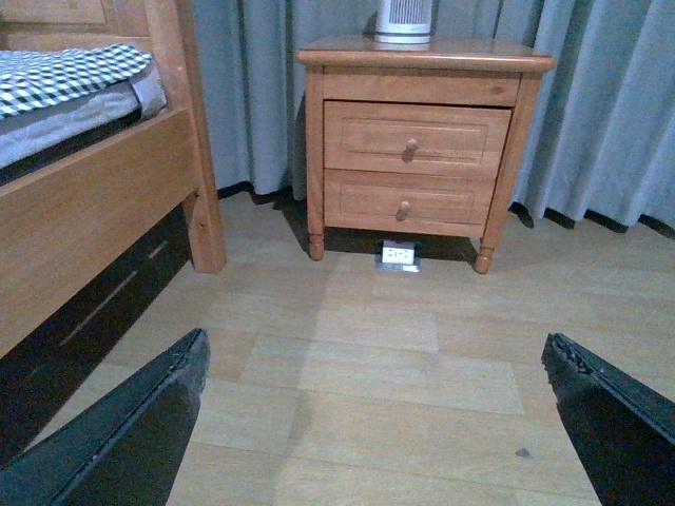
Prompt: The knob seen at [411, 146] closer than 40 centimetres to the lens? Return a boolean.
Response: False

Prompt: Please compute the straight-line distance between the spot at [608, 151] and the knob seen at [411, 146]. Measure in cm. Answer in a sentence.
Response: The distance is about 61.9 centimetres.

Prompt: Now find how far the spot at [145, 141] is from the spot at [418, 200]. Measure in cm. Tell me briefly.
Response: Approximately 55.3 centimetres.

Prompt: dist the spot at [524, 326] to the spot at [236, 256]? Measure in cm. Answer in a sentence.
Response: It's about 71.2 centimetres.

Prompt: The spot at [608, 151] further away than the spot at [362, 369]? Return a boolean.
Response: True

